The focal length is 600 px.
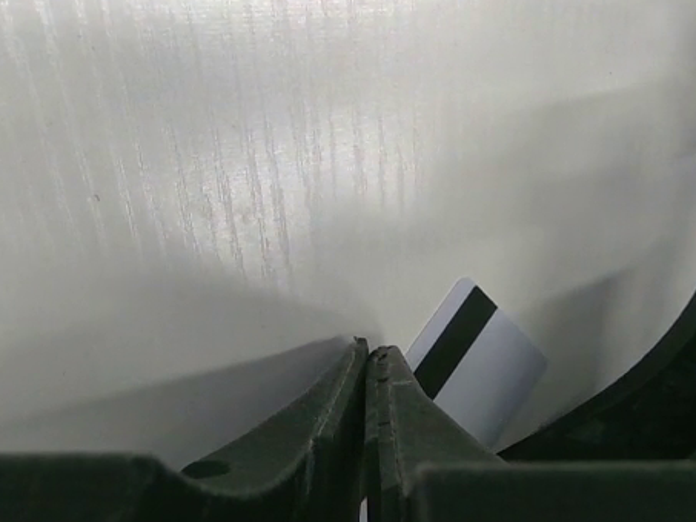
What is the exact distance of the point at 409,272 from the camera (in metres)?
0.15

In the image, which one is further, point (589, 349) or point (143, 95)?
point (589, 349)

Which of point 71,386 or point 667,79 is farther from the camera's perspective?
point 667,79

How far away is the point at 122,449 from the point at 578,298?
0.465ft

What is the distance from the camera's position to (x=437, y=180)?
152 mm

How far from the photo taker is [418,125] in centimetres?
14.6

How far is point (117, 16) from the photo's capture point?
0.11 meters

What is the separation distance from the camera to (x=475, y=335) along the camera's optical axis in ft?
0.57

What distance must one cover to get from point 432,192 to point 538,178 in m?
0.04

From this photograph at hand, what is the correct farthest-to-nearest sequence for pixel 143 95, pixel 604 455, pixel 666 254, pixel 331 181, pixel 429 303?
pixel 666 254 > pixel 604 455 > pixel 429 303 > pixel 331 181 > pixel 143 95

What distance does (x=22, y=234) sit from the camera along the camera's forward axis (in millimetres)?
110

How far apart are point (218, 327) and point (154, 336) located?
14 mm

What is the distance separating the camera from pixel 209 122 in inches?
4.78

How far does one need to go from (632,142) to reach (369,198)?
3.86 inches

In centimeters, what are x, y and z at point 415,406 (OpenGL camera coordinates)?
(1.1, -2.4, -9.9)

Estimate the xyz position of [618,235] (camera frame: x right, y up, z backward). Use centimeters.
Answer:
(9.0, 0.9, -19.5)

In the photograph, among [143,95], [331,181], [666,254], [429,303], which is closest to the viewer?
[143,95]

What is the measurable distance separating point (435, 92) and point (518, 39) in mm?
29

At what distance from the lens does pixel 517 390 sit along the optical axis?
0.620 ft

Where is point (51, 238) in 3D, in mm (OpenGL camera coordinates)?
(-54, 4, -113)

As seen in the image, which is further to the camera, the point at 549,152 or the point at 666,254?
the point at 666,254

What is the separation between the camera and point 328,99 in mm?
132

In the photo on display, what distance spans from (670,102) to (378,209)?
11.5 centimetres
